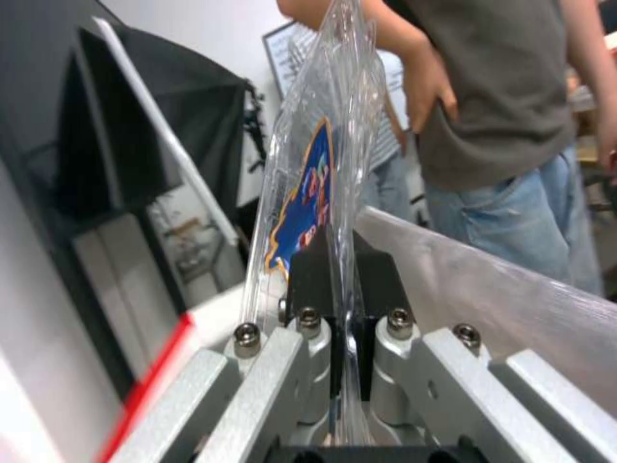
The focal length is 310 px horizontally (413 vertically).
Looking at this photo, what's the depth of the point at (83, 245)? roughly 846 mm
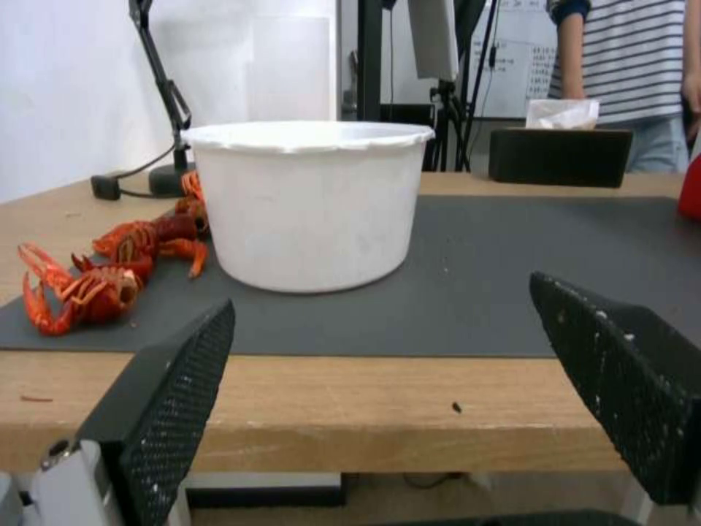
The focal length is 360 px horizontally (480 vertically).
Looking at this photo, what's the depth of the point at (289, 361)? roughly 212 mm
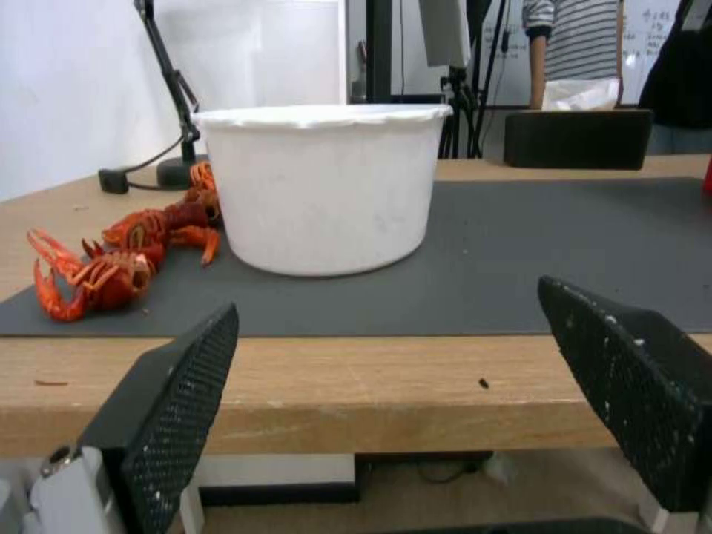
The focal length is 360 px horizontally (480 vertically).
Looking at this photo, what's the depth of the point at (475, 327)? roughly 215 mm
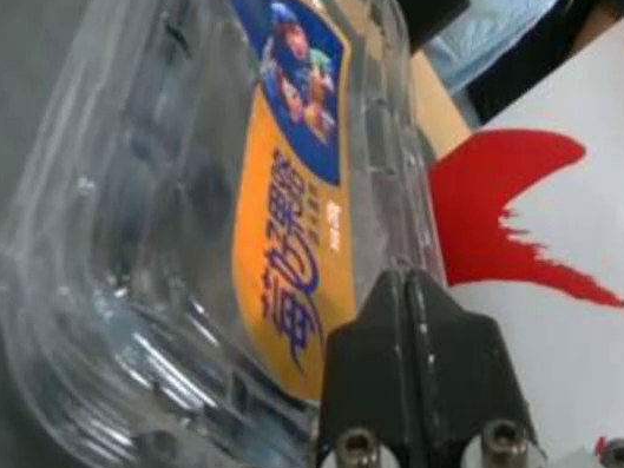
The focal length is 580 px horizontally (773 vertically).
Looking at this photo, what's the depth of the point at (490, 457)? roughly 92 mm
